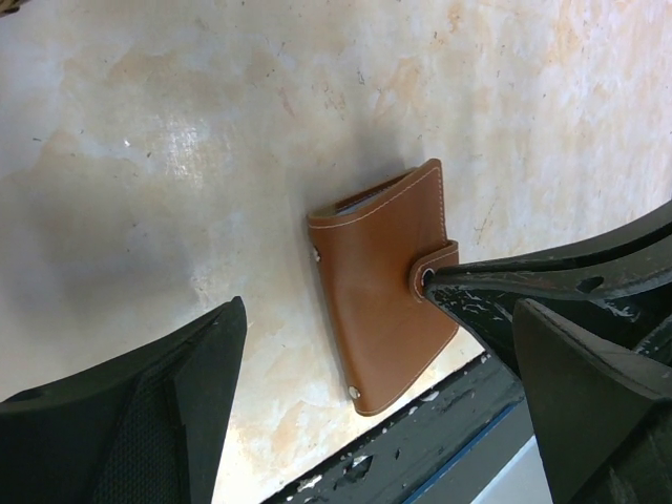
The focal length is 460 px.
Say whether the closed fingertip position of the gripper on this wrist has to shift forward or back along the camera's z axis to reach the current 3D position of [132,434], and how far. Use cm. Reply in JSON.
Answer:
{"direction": "back", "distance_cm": 6.4}

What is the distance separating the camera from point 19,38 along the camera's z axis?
119mm

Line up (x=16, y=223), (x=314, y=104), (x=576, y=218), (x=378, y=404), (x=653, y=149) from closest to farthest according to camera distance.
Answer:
(x=16, y=223)
(x=314, y=104)
(x=378, y=404)
(x=576, y=218)
(x=653, y=149)

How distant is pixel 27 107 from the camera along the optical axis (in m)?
0.123

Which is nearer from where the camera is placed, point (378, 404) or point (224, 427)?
point (224, 427)

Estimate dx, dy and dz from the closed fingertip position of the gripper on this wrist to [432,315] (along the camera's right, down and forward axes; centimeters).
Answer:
(3.5, 1.3, 8.3)

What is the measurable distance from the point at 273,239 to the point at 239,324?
46 mm

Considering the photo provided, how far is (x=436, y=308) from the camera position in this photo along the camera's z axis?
23.1 cm

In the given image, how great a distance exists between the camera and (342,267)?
0.186 metres

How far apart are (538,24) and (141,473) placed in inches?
12.06

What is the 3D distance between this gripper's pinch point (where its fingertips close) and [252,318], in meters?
0.057

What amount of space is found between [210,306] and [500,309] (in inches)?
4.52

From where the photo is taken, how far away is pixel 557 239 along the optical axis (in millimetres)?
356

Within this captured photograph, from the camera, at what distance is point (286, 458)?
0.683 feet

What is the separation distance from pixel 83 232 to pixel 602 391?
0.457 feet

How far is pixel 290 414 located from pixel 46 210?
0.414 feet

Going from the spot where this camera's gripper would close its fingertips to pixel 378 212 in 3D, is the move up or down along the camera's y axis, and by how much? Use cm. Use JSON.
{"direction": "up", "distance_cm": 3.6}

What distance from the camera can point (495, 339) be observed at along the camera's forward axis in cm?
19.5

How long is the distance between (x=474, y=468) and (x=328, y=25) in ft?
1.006

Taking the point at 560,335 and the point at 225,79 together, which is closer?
the point at 560,335

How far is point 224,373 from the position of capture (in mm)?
129

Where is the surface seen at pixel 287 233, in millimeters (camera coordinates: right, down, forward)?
(-19, -7, 182)

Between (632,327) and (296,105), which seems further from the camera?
(296,105)

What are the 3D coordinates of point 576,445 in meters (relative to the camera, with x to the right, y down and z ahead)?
(0.053, 0.043, 0.095)

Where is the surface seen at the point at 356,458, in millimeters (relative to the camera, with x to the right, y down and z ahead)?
(11, 110, 240)

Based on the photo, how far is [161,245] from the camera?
0.152 metres

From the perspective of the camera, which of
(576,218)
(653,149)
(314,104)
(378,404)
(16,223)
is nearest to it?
(16,223)
